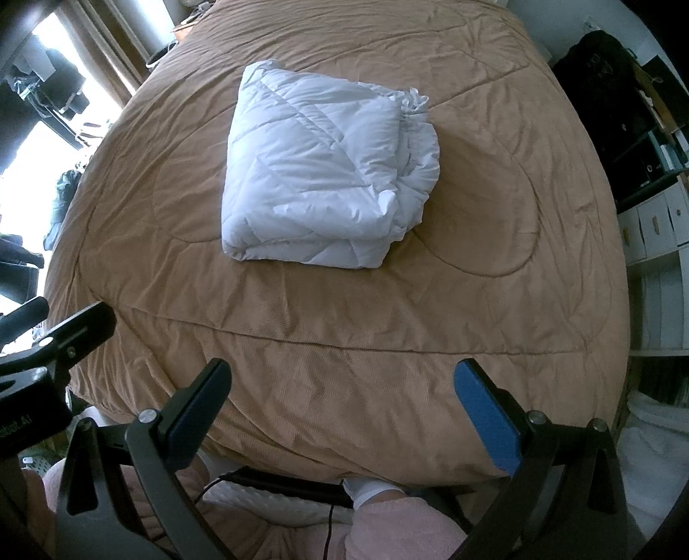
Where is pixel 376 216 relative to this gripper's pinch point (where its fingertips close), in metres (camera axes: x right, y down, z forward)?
(0.037, -0.118, 0.147)

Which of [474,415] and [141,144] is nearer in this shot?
[474,415]

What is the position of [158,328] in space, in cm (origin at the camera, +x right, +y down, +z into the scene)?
(-28.9, 6.0, 34.5)

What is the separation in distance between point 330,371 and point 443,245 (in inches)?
9.51

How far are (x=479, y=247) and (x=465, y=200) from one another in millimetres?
80

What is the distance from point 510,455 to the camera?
0.06 metres

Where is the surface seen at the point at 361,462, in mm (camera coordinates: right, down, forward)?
(28, 234, 306)

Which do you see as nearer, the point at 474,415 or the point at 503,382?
the point at 474,415

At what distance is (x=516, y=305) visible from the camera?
35.3cm

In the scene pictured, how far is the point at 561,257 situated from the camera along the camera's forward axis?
0.36m

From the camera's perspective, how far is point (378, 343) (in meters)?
0.35

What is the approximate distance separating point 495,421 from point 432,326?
0.29 m

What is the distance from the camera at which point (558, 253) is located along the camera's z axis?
36.1cm

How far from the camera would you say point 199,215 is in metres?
0.38

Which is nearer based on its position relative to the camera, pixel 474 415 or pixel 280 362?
pixel 474 415

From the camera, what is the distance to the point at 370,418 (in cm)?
32.7

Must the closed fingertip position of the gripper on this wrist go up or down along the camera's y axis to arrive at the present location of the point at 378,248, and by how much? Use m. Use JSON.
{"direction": "up", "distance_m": 0.090}

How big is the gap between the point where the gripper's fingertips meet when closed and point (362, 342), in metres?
0.23

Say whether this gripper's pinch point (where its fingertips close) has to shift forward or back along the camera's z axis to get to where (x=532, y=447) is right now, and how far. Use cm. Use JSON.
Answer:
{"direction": "back", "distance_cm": 7.7}

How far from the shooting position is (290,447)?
307 mm

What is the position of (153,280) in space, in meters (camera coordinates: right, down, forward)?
(-0.315, -0.019, 0.365)

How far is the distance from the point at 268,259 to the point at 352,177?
157 mm

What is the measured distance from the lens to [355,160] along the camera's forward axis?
11.11 inches

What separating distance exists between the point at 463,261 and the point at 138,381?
55.1cm

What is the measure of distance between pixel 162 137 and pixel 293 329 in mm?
493
